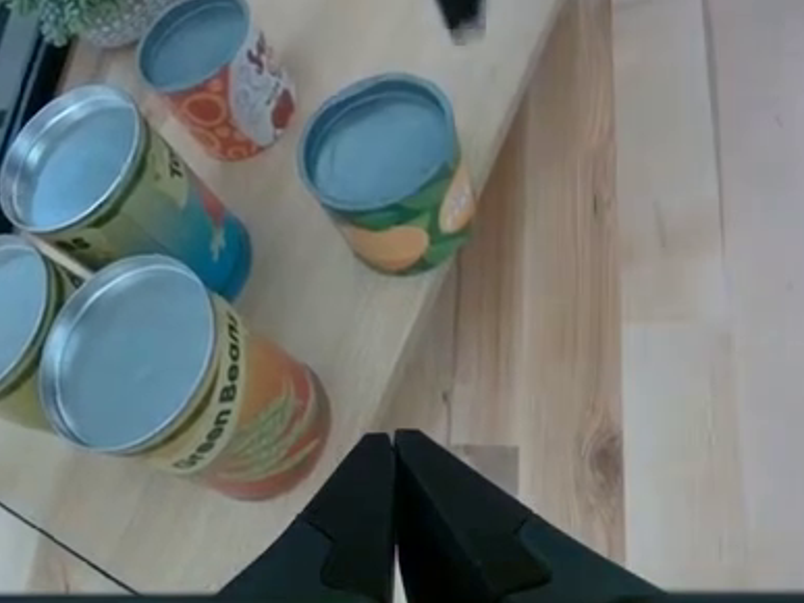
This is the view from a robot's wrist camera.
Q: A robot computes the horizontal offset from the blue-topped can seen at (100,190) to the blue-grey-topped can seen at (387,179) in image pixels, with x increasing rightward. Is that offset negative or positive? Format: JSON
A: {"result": "positive"}
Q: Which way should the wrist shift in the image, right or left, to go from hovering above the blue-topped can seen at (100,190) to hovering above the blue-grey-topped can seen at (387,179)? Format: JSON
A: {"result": "right"}
